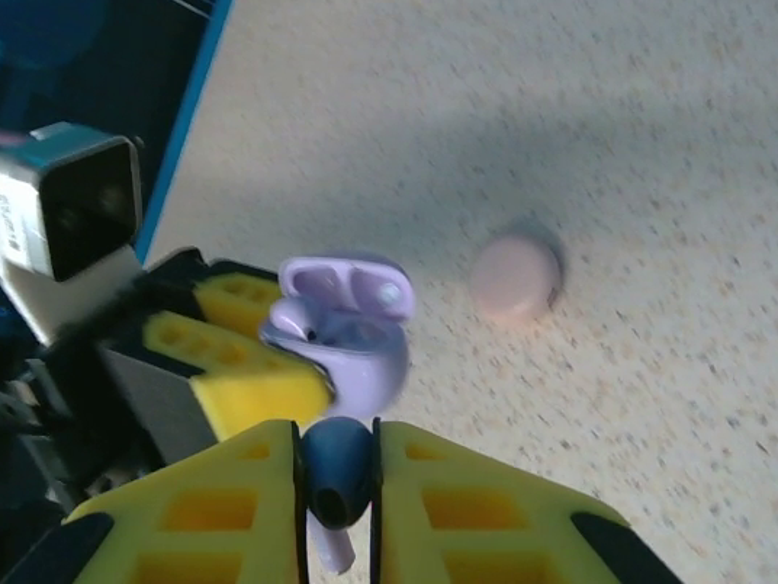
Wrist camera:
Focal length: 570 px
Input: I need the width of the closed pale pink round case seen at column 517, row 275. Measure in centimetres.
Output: Roughly 4.5 centimetres.
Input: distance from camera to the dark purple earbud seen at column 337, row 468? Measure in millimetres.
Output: The camera is 81 millimetres from the dark purple earbud seen at column 337, row 468.
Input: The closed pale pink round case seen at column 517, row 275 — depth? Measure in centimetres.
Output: 28.7 centimetres from the camera.
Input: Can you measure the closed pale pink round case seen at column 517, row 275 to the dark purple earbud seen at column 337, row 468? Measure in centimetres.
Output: roughly 22.7 centimetres
